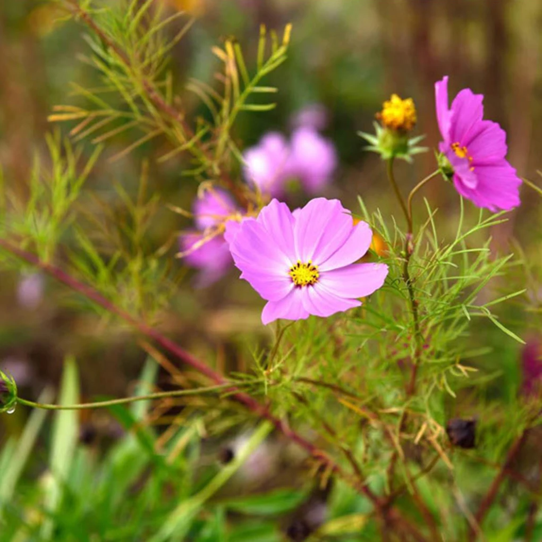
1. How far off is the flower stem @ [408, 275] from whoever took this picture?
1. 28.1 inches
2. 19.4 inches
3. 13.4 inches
2.
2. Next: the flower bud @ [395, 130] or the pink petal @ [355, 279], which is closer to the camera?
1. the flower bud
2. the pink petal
2.
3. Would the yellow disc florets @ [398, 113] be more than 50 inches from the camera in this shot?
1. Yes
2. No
2.
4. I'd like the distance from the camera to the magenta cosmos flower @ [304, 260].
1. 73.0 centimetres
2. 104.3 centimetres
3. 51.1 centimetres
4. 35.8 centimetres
3.
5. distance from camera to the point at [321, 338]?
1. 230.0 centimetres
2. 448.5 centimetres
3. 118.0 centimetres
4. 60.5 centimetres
4.
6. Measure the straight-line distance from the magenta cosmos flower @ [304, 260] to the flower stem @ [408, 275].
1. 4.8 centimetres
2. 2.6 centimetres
1.
